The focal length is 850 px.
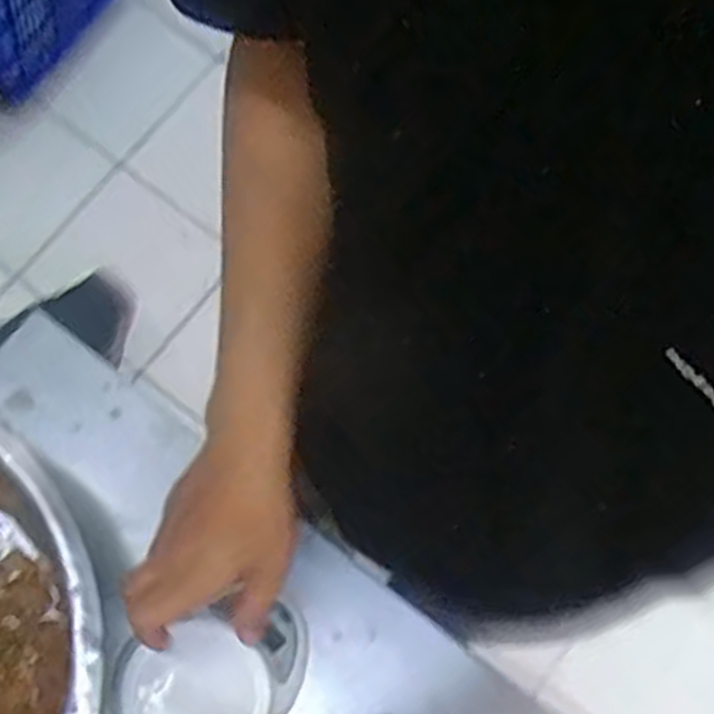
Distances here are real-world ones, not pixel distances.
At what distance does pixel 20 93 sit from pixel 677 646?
142.7cm

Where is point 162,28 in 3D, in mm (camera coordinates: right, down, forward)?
(-380, -605, 1699)

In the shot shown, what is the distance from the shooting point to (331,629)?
637 millimetres

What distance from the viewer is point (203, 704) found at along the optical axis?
0.57 metres

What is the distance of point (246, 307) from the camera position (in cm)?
49.4

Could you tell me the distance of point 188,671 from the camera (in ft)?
1.90

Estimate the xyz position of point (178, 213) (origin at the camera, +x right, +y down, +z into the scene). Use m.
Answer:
(-0.373, -0.279, 1.772)

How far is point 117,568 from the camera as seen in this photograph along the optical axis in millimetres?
641

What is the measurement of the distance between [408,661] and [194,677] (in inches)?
6.51

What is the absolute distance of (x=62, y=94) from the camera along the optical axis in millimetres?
1592

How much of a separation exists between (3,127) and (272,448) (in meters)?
1.29

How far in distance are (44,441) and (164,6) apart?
1280 mm

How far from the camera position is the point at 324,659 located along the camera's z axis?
0.63 m

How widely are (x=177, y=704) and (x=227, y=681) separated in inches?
1.57

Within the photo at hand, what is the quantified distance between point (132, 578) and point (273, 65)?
0.31m

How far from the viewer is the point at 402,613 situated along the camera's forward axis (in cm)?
64.3

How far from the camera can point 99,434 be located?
0.66 meters

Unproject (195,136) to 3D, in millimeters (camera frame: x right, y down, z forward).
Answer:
(-335, -426, 1775)
